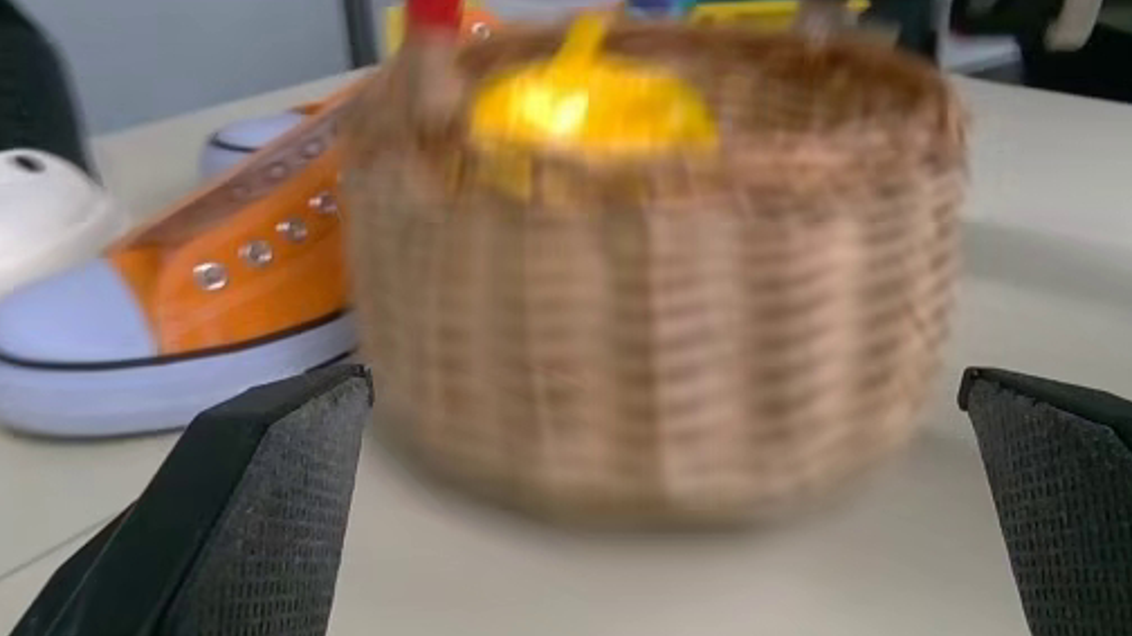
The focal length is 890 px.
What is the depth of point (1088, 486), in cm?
7.9
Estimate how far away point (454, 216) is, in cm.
20.7
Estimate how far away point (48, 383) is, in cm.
28.3
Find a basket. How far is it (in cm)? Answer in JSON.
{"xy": [661, 351], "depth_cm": 20.5}
